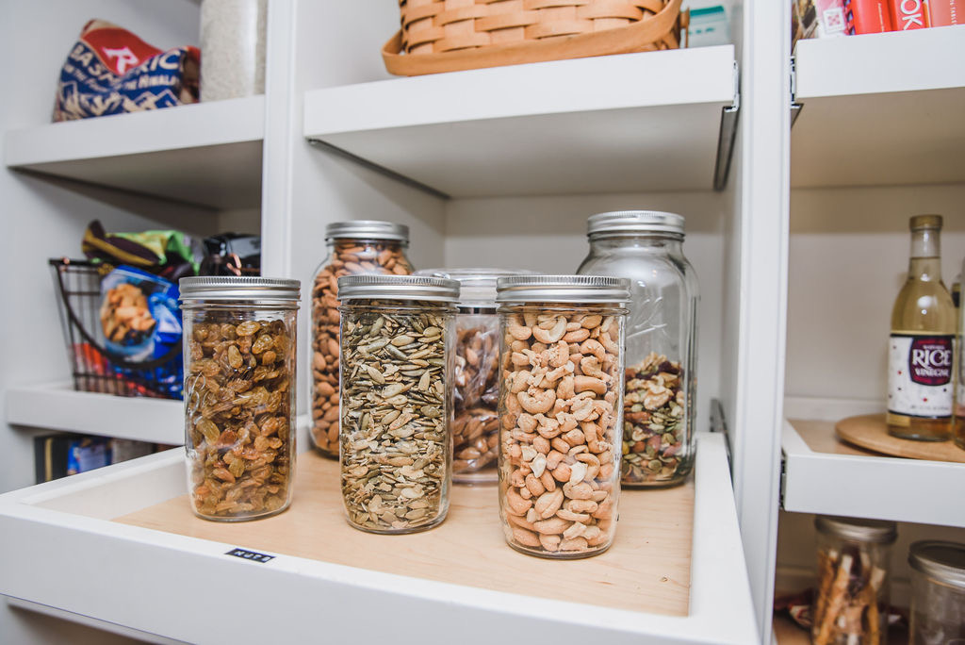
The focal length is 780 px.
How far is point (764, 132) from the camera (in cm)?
59.3
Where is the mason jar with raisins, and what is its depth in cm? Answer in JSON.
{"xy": [238, 394], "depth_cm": 55.0}
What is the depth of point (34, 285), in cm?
96.4
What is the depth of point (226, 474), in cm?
55.2
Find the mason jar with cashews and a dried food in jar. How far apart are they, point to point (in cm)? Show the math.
Mason jar with cashews: pixel (560, 412), depth ~ 49.5 cm
Dried food in jar: pixel (395, 416), depth ~ 52.4 cm
Offset in the image plane ~ 10.9 cm
Depth offset = 52.4 - 49.5 = 2.9 cm
Distance = sqrt(offset in the image plane**2 + depth offset**2) = sqrt(10.9**2 + 2.9**2) = 11.3 cm
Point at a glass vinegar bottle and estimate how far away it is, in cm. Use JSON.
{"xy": [922, 343], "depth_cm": 70.6}
